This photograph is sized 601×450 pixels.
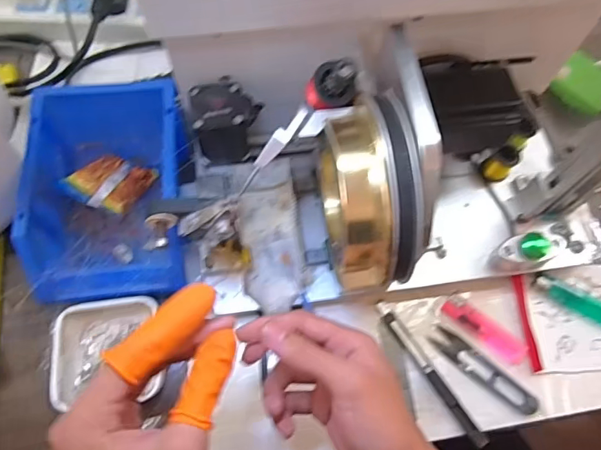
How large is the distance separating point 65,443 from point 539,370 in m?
0.363

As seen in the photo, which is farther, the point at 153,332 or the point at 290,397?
the point at 290,397

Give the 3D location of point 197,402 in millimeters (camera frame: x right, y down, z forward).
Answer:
(-51, 88, 240)

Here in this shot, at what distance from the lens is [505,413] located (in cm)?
40.0

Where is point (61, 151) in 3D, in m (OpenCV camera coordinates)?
(-0.212, -0.066, 0.435)

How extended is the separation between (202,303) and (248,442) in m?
0.199

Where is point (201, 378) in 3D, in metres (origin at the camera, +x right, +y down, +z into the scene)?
(-0.051, 0.078, 0.247)

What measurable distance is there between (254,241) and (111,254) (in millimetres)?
129

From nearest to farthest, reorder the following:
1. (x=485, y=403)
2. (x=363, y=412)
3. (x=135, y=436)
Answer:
(x=135, y=436) < (x=363, y=412) < (x=485, y=403)

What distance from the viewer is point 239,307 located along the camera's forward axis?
41.2 centimetres

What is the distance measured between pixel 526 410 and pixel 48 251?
1.369 feet

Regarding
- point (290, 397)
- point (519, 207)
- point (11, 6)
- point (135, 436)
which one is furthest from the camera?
point (11, 6)

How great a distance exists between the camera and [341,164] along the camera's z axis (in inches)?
10.71

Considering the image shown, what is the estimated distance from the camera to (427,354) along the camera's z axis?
418 millimetres

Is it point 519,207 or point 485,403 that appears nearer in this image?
point 485,403

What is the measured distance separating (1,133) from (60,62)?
6.77 inches

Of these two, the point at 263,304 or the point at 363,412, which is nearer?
the point at 363,412

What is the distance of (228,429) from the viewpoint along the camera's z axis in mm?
402

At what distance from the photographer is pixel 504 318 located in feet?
1.436

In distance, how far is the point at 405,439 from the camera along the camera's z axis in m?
0.267

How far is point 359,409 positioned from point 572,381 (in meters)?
0.254

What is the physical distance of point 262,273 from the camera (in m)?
0.422

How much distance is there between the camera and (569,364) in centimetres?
42.0
